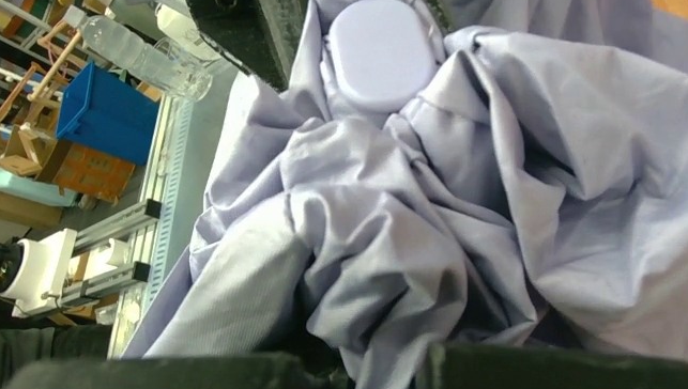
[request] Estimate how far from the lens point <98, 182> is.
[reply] Looks like 280.8 centimeters.
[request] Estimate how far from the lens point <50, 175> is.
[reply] Looks like 267.5 centimeters.
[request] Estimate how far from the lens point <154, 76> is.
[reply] Looks like 84.7 centimeters.
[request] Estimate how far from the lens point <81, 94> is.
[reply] Looks like 255.9 centimeters.
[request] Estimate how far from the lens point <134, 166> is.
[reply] Looks like 283.9 centimeters.
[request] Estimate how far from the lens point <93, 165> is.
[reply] Looks like 273.9 centimeters.
